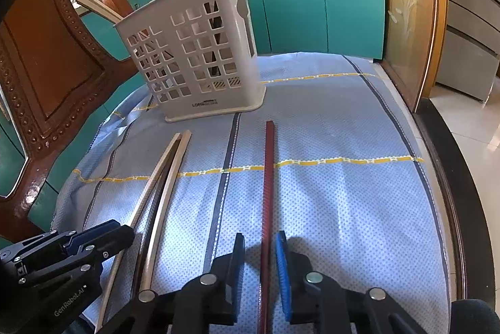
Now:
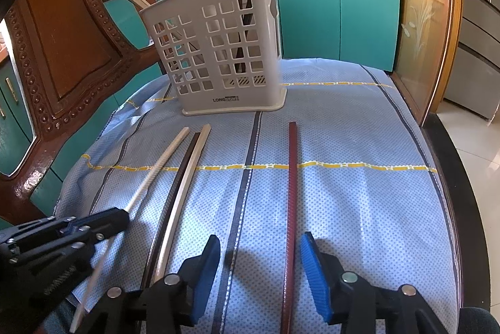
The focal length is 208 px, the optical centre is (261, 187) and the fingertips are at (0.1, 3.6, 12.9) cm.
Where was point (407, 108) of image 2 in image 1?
[397, 95]
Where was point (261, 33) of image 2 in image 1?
[231, 35]
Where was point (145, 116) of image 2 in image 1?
[131, 126]
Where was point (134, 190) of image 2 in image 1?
[122, 201]
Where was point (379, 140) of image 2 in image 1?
[359, 133]
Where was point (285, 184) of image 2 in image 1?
[261, 186]
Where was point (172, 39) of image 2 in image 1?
[146, 50]
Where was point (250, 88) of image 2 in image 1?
[227, 90]
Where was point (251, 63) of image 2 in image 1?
[224, 65]
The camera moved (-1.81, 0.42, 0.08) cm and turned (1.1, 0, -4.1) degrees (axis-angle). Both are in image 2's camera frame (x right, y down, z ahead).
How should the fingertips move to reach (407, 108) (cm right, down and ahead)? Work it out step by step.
Same point in image 1: (397, 95)
Lens distortion: too large to triangulate
Depth by eye: about 19.5 cm
Right of the camera: about 18.0 cm
Down from the camera: about -9.6 cm
Offset = (right, down, depth) - fingertips = (18.0, -9.6, 19.5) - (0.1, 3.6, 12.9) = (17.9, -13.2, 6.6) cm
Is that point where the fingertips would close? no
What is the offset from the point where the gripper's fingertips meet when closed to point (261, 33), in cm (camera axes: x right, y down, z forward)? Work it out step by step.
Same point in image 1: (231, 35)
Lens distortion: too large to triangulate
Depth by eye: about 15.4 cm
Right of the camera: about 0.0 cm
Down from the camera: about -14.2 cm
Offset = (right, down, depth) - fingertips = (0.0, -14.2, 15.4) - (0.1, 3.6, 12.9) = (-0.1, -17.8, 2.5) cm
Is that point where the fingertips would close? no
